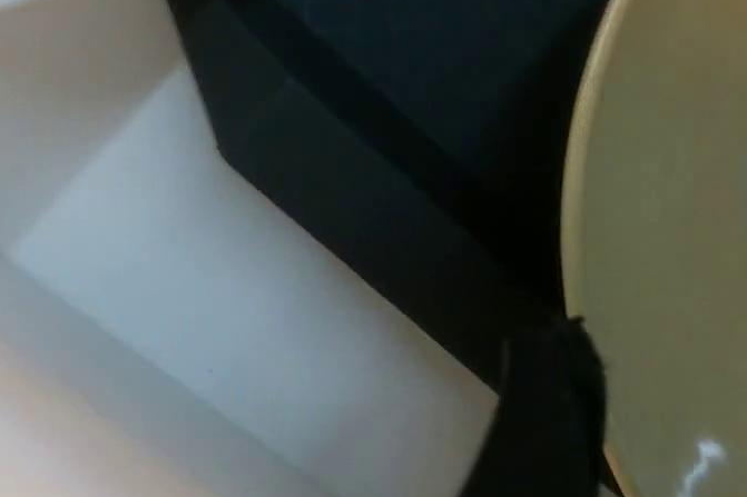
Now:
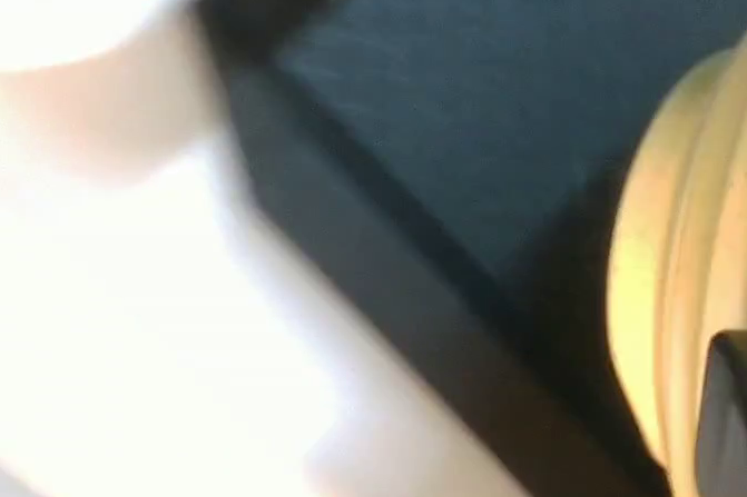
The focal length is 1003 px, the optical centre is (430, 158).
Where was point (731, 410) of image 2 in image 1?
on the gripper
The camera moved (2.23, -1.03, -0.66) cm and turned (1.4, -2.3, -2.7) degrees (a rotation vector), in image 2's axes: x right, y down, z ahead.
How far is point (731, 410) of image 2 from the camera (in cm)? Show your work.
Same point in image 1: it moves with the camera, so can't triangulate
Estimated depth: about 10.4 cm
